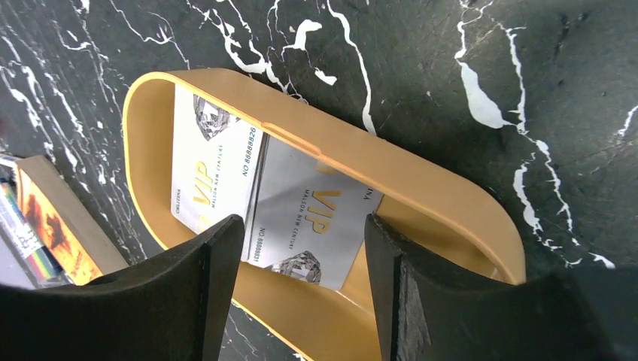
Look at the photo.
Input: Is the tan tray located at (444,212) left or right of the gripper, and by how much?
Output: 1.8 inches right, roughly.
